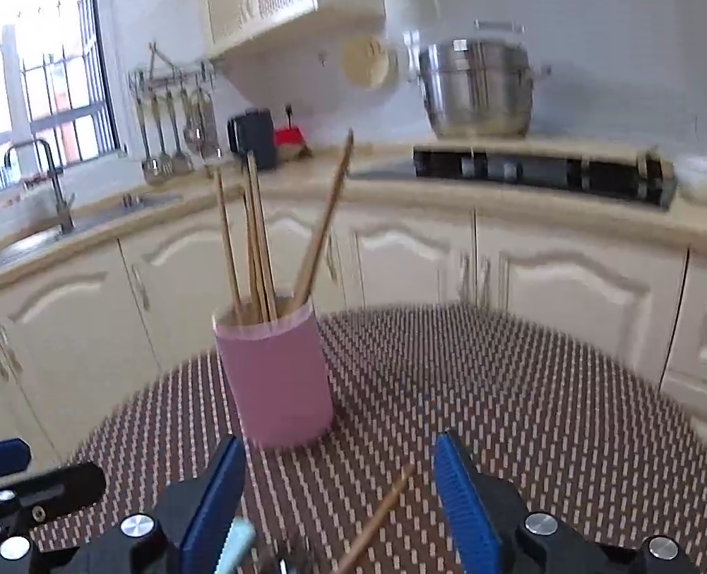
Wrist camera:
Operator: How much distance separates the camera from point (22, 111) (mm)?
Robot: Around 1234mm.
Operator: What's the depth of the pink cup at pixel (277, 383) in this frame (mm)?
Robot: It's about 314mm away.
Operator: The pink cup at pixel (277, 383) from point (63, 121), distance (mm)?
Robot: Best guess: 1803mm.
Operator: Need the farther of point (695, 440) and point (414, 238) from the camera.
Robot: Point (414, 238) is further away.
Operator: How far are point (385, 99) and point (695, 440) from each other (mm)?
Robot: Roughly 1526mm.
